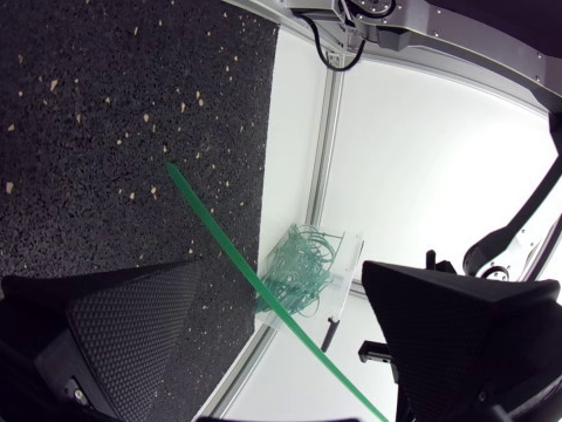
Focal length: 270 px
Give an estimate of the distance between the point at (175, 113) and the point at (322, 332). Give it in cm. about 55.3 centimeters
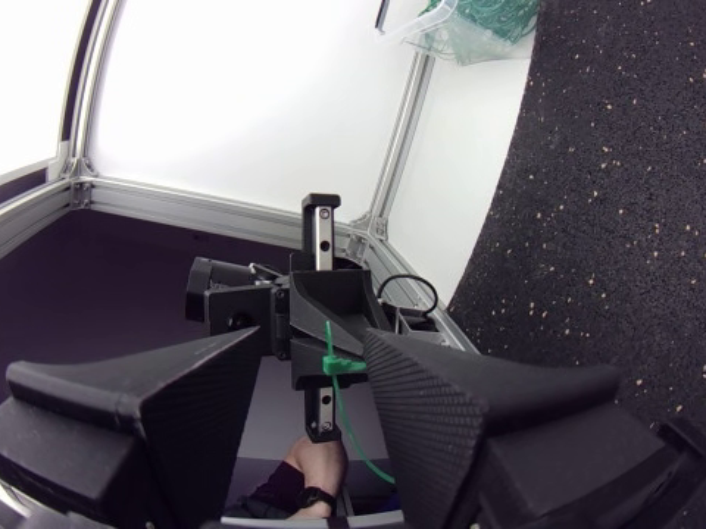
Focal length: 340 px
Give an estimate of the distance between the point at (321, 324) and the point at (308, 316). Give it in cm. about 1.2 centimeters
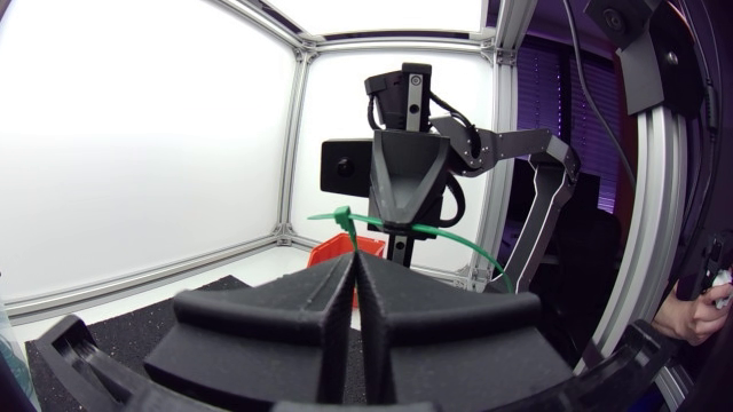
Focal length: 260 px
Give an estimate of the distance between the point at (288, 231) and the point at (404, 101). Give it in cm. about 87.9 centimeters
